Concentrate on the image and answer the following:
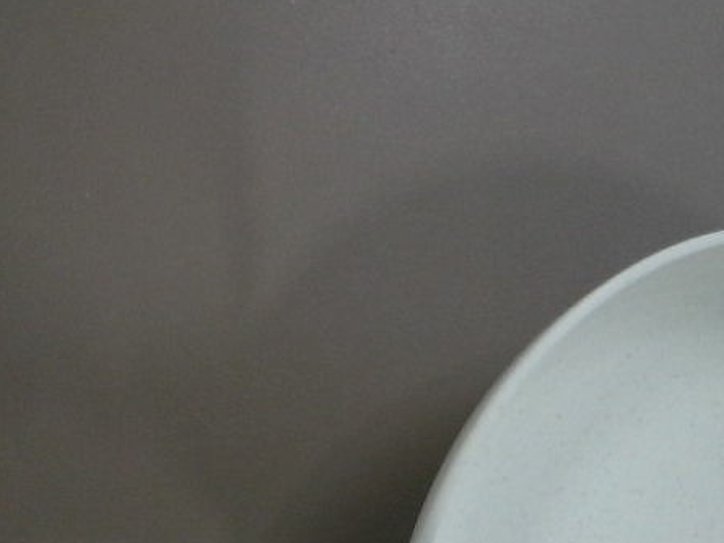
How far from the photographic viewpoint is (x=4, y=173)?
0.611 ft

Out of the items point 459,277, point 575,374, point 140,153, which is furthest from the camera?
point 459,277

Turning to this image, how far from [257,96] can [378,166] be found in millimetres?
38

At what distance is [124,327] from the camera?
19.0 cm

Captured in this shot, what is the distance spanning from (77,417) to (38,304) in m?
0.030

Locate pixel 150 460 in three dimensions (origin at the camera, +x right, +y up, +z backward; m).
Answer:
(-0.054, -0.048, -0.188)

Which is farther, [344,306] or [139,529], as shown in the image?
[344,306]

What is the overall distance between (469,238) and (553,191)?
31 mm

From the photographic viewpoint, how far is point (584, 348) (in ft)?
0.562

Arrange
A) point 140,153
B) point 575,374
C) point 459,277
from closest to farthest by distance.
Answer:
point 575,374, point 140,153, point 459,277

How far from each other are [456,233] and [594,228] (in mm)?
44

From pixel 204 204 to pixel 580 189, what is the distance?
111 millimetres

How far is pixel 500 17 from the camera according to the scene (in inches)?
8.98

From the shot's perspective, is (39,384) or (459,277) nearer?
(39,384)

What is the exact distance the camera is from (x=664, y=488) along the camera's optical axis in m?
0.187

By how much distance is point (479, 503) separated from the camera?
16.5 centimetres

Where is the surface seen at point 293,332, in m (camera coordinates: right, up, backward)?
(-0.018, -0.016, -0.201)

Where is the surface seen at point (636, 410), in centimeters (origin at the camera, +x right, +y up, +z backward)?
(6.6, -3.4, -18.4)

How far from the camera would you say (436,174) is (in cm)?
21.7

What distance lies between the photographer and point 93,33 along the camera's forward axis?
196mm

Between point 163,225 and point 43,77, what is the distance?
4.7cm

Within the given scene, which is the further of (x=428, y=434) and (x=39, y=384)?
(x=428, y=434)

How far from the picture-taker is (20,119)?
0.189 meters
